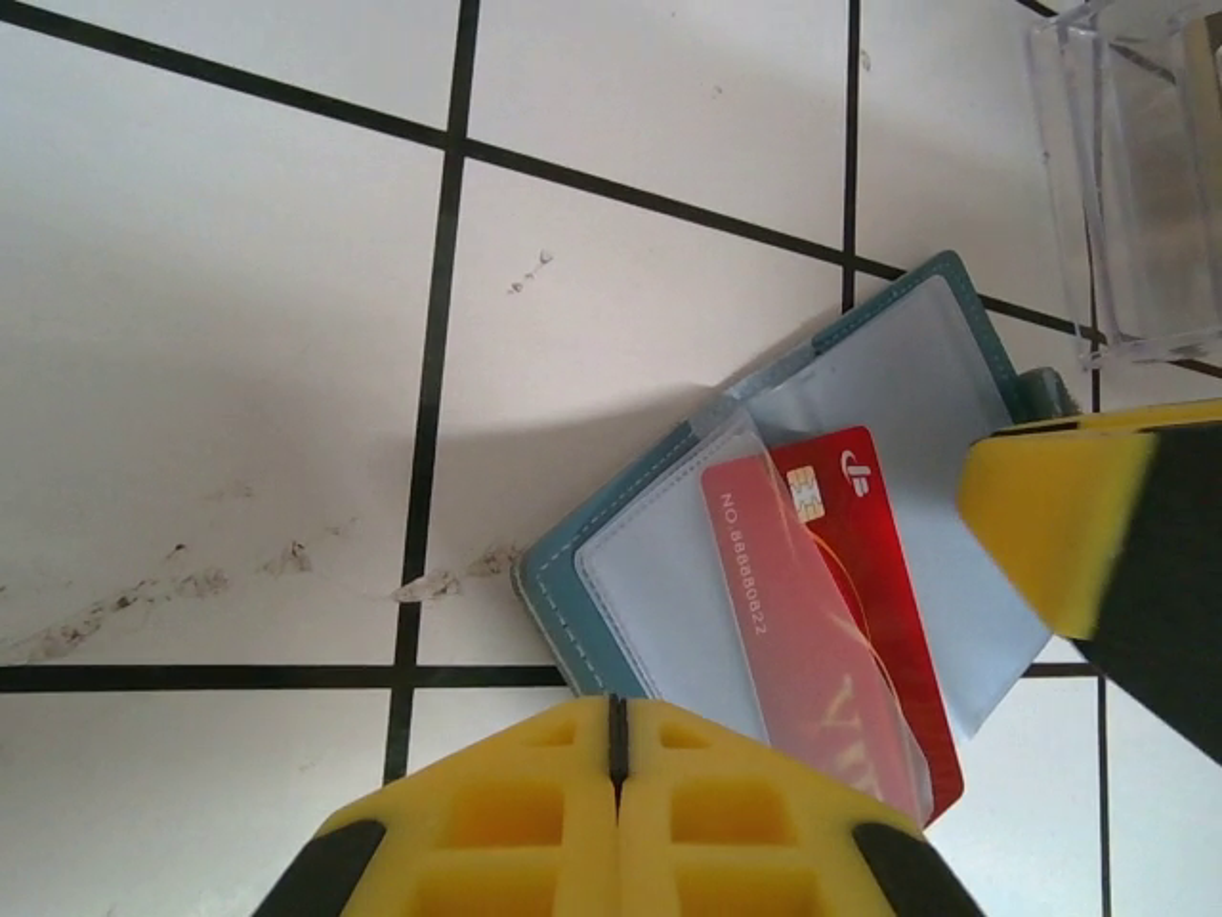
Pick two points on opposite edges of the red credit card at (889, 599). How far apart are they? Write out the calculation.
Physical size ≈ 7.4 cm
Opposite edges: (817, 437), (954, 744)
Size in pixels = sqrt((954 - 817)^2 + (744 - 437)^2) = 336 px
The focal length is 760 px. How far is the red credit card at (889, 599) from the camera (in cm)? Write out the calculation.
Depth = focal length * physical size / size in pixels = 760 * 7.4 / 336 = 16.7 cm
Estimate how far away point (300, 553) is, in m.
0.13
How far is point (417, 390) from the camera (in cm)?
13.8
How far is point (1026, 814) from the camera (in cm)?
19.8
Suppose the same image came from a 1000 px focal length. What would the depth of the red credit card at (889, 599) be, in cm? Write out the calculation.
Depth = focal length * physical size / size in pixels = 1000 * 7.4 / 336 = 22.0 cm
